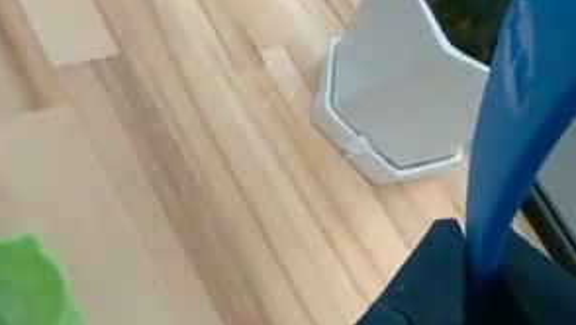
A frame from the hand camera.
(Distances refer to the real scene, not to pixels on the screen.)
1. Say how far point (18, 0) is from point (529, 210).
40.4 cm
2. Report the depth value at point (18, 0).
41.7 cm
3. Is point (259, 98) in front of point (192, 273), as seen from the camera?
nope
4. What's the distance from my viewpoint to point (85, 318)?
34.9 cm
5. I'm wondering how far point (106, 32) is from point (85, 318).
18.4 cm
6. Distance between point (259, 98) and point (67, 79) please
12.2 cm
